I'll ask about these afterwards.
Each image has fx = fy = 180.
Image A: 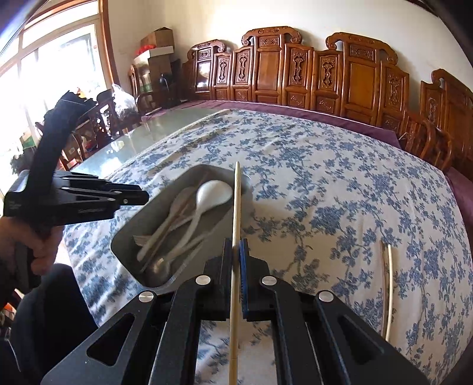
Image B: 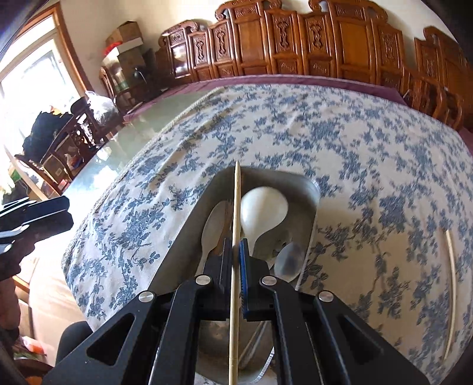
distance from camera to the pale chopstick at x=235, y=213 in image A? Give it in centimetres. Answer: 14.5 cm
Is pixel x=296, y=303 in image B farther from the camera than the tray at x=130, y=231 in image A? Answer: Nope
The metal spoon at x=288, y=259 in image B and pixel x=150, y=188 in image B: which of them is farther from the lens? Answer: Pixel x=150, y=188 in image B
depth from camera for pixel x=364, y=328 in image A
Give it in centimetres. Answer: 4.3 cm
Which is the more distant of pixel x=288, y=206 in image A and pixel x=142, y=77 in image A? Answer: Pixel x=142, y=77 in image A
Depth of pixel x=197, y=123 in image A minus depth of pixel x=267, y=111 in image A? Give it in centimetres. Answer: -44.7 cm
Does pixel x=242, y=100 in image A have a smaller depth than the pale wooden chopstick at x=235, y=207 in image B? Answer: Nope
